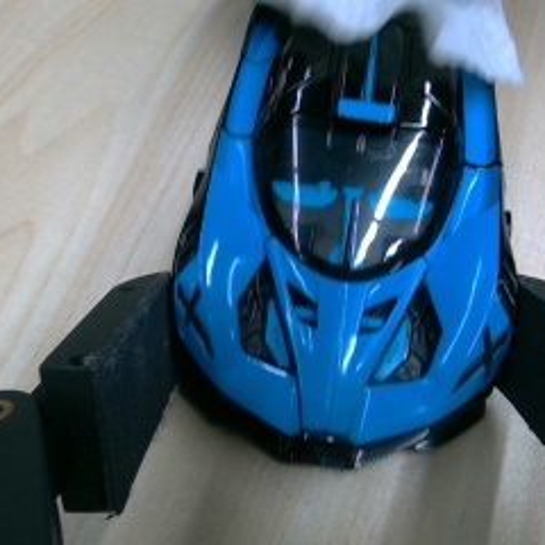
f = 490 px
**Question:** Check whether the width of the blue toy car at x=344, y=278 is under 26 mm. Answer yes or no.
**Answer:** No

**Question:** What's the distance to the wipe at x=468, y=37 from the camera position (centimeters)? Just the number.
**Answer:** 9.8

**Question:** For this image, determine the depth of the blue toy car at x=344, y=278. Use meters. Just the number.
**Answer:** 0.081

